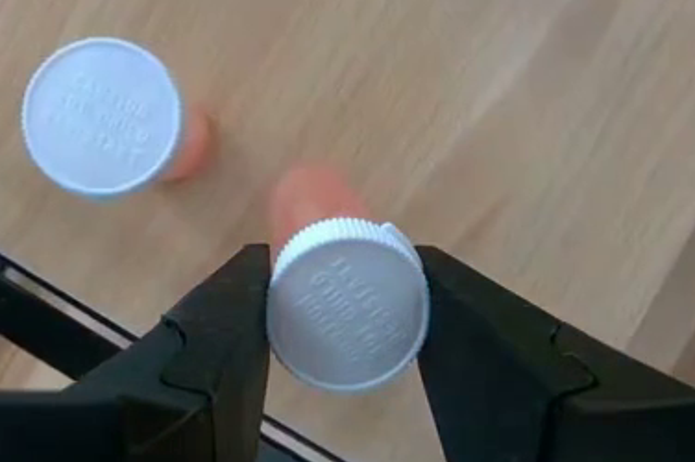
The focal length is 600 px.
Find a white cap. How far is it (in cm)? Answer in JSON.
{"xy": [348, 294], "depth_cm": 8.8}
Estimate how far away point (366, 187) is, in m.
0.159
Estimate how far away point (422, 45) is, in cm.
15.9
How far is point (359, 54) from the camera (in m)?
0.159
